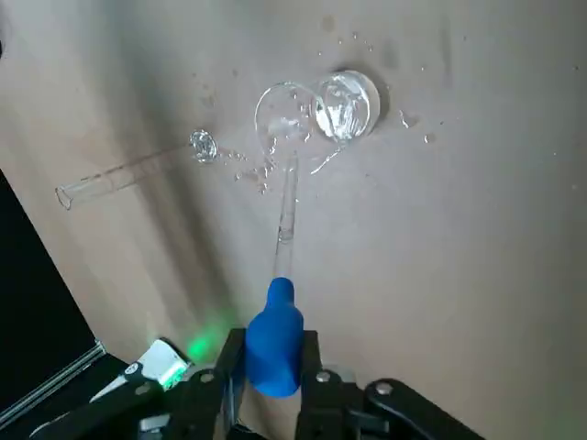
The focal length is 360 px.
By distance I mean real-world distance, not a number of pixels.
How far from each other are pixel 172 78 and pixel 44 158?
0.678 metres

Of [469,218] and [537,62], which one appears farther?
[469,218]

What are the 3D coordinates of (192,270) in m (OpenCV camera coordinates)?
(-0.232, 0.112, 0.804)

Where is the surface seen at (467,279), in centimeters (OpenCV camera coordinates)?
(21.2, 7.1, 43.5)

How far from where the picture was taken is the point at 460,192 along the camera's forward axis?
1.297 feet

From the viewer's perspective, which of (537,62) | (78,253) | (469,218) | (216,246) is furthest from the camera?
(78,253)

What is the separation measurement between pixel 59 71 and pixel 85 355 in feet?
4.040

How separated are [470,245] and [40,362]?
64.32 inches

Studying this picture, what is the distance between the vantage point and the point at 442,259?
0.443 meters

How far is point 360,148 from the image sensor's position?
0.443 meters

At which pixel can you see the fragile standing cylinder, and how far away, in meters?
(129, 173), 0.493 meters

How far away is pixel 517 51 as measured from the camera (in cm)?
31.5

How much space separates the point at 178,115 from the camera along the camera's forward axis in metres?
0.608

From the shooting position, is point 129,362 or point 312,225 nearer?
point 312,225

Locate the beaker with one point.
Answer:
(348,104)

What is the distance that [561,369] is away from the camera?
41.7 centimetres

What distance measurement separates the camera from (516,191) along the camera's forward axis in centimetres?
36.3

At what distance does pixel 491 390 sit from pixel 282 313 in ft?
1.558

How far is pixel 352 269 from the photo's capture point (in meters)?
0.533
